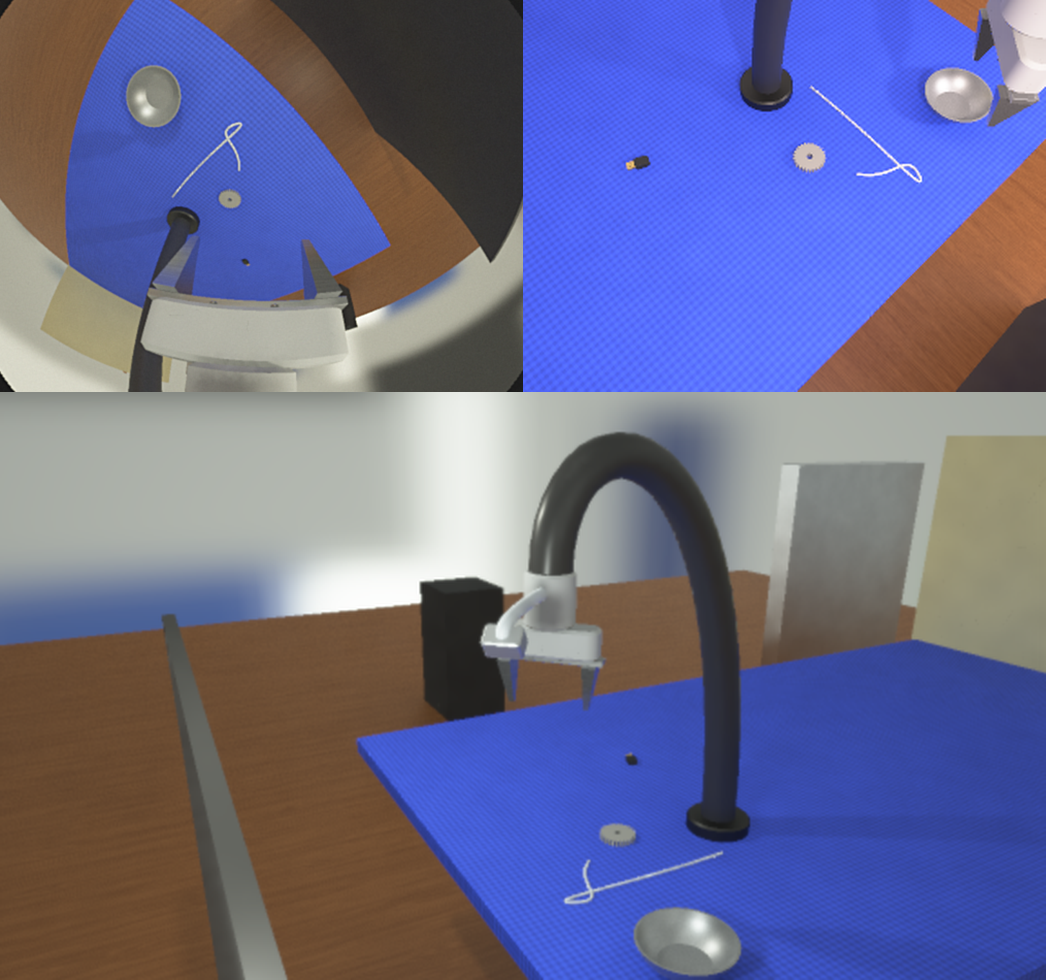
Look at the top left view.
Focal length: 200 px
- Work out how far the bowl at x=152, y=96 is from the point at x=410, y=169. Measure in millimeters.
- Best guess: 1525 mm.
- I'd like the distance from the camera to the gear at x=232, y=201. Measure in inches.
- About 17.4 in.
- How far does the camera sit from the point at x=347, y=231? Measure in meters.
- Approximately 0.523 m.
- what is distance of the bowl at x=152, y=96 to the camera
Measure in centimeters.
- It's roughly 29.1 cm from the lens.
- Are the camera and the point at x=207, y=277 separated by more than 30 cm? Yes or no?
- Yes
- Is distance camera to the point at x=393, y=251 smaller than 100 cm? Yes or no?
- No
